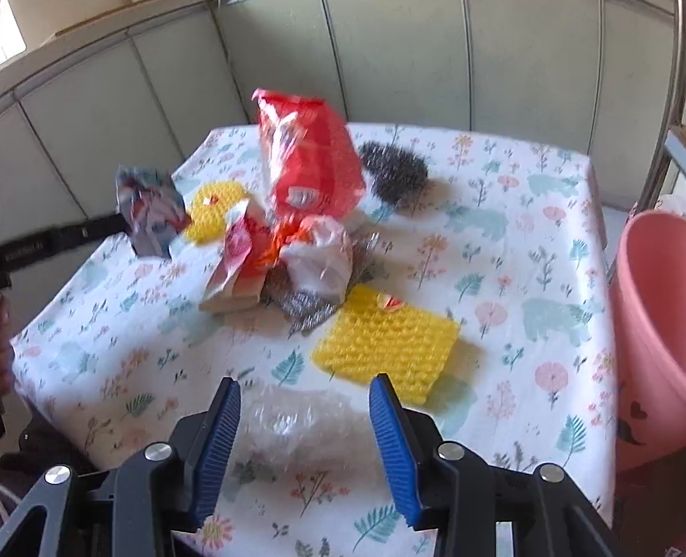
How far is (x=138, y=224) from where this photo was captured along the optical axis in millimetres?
225

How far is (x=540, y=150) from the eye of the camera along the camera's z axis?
33.9cm

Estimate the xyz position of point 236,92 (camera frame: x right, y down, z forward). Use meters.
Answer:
(-0.355, -0.658, 1.080)

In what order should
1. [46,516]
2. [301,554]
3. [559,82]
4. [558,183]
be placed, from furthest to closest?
[559,82] → [558,183] → [301,554] → [46,516]

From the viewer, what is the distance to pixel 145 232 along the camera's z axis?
22.8 centimetres

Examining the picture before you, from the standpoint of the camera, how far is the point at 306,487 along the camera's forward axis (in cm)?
16.4

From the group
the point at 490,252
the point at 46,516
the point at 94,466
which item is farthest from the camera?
the point at 490,252

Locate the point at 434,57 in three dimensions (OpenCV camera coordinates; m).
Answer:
(0.272, -0.622, 0.838)

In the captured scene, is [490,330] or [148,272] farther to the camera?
[148,272]

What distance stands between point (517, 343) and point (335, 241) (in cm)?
13.8

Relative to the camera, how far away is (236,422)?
105mm

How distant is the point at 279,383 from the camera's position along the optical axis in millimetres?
212

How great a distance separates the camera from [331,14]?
2.657 ft

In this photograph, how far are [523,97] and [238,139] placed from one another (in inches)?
32.68

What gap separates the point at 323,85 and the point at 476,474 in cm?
114.6

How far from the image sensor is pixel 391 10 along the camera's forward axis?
762mm

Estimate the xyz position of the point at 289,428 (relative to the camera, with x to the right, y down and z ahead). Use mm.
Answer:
(-24, 69, 152)

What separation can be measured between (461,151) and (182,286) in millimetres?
318

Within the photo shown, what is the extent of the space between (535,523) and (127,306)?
12.91 inches

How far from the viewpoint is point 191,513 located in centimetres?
5.7

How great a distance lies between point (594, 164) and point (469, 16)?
584 mm

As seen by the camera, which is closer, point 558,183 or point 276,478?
point 276,478
